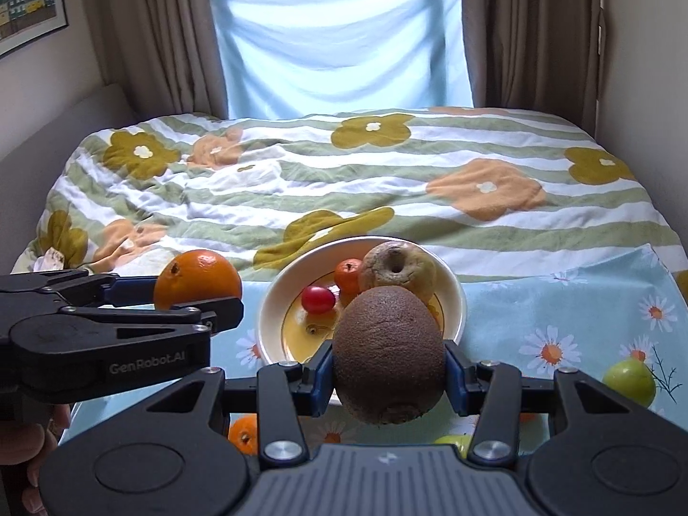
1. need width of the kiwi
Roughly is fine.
39 millimeters
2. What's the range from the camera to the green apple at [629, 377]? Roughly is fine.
229 millimeters
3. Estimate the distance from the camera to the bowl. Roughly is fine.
391 millimeters
